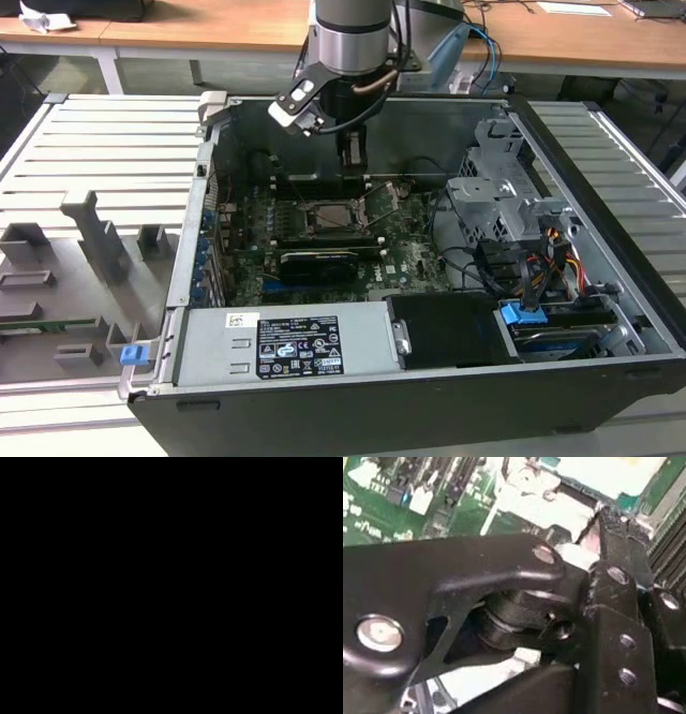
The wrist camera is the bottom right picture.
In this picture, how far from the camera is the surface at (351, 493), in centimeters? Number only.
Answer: 23
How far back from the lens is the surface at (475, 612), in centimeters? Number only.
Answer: 11
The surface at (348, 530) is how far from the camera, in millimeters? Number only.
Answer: 237
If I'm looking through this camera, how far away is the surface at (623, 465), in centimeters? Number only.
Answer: 19
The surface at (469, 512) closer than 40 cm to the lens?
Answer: yep
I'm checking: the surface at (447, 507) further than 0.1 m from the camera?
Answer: yep
